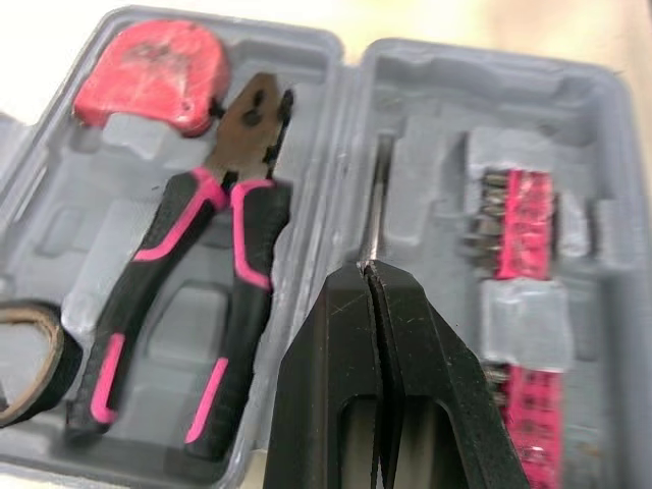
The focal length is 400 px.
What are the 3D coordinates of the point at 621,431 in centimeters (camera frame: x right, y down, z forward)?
(9.6, 6.1, 12.8)

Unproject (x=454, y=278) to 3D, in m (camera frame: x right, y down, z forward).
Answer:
(0.047, 0.012, 0.146)

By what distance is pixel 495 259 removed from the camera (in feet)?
0.480

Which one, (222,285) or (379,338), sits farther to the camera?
(222,285)

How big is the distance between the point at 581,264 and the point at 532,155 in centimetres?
4.7

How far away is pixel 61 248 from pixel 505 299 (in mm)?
165

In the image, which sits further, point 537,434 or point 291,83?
point 291,83

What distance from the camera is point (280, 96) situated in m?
0.174

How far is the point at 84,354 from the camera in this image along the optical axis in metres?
0.137

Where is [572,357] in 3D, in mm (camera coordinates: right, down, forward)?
(78, 36, 126)

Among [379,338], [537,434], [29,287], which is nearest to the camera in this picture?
[379,338]

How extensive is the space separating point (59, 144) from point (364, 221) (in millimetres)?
131

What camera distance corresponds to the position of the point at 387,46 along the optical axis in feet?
0.597

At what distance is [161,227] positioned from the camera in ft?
0.482

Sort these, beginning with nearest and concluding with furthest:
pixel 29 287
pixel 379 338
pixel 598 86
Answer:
pixel 379 338 → pixel 29 287 → pixel 598 86

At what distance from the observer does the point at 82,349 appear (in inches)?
5.39

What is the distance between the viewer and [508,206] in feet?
0.498

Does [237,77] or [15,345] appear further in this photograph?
[237,77]

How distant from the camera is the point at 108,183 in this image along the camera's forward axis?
0.530ft

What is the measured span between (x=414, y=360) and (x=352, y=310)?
0.048 feet

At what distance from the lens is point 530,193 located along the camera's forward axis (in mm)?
153

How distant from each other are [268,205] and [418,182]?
0.059 m

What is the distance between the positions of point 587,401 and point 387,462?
0.343 ft
